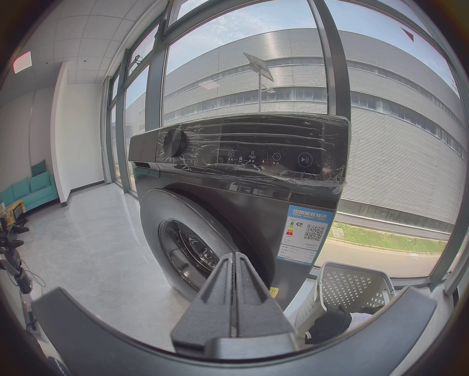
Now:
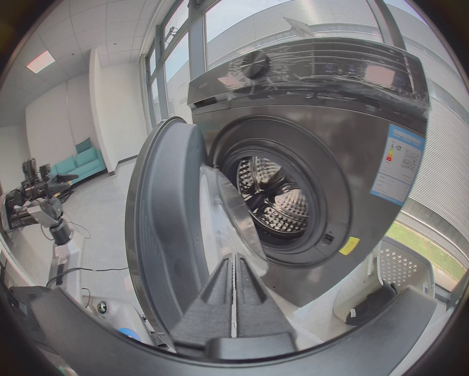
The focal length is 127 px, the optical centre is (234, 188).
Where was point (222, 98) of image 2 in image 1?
[153, 166]
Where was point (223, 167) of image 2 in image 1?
[162, 223]
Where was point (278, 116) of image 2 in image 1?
[195, 193]
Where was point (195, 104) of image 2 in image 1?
[134, 163]
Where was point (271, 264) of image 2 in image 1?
hidden
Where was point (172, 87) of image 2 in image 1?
[129, 117]
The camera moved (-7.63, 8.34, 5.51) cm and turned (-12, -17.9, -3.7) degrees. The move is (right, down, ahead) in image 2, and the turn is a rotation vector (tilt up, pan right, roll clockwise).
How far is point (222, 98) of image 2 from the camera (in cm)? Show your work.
Same point in image 1: (153, 166)
Lens distortion: too large to triangulate
Depth ≈ 26.8 cm
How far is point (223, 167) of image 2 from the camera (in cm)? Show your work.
Same point in image 1: (162, 223)
Lens distortion: too large to triangulate
Depth ≈ 39.1 cm
